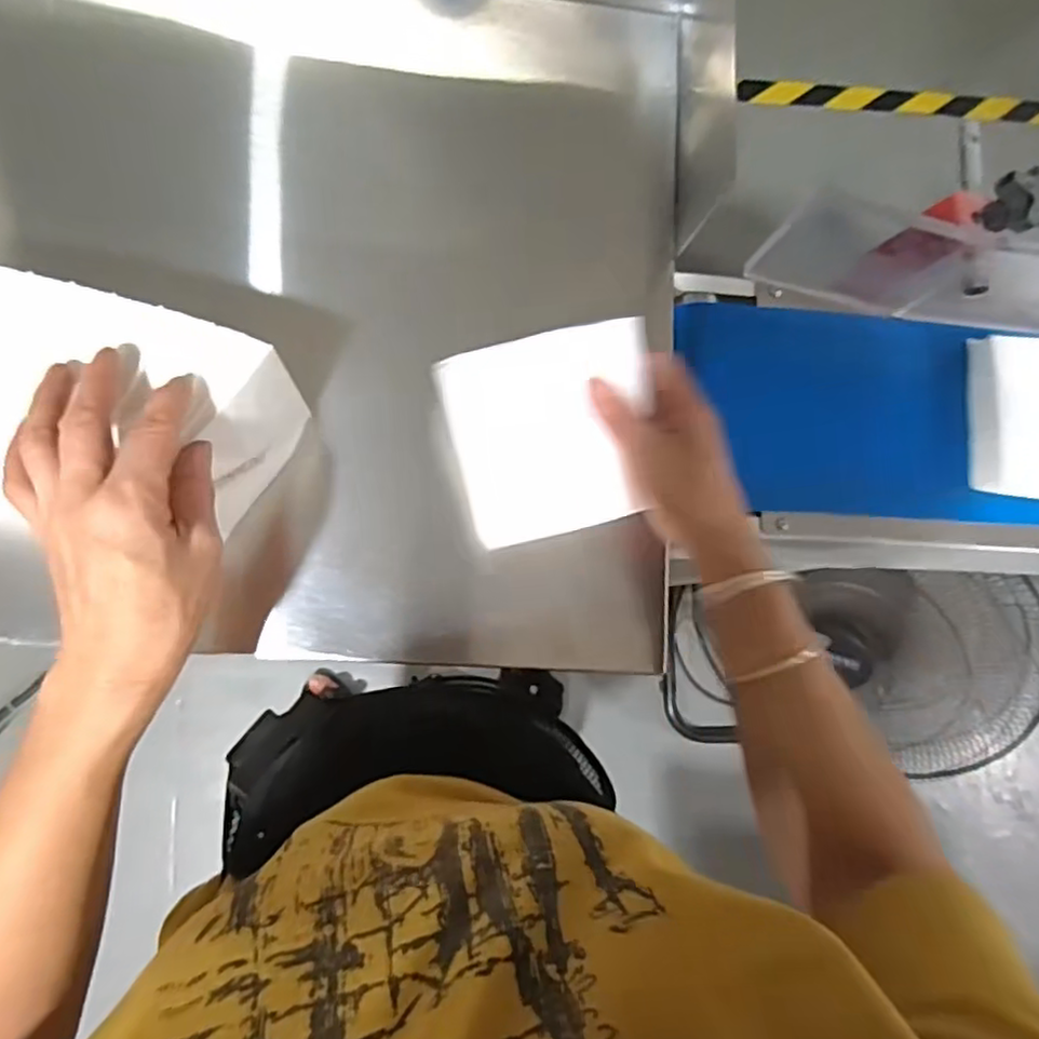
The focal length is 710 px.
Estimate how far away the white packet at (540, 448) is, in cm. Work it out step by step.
Edges: (448, 438), (650, 386)
Physical size ~ 12.8 cm
Size in the image = sqrt((650 - 448)**2 + (438 - 386)**2) = 209 px
Distance = focal length * physical size / size in the image = 710 * 12.8 / 209 = 43.5 cm
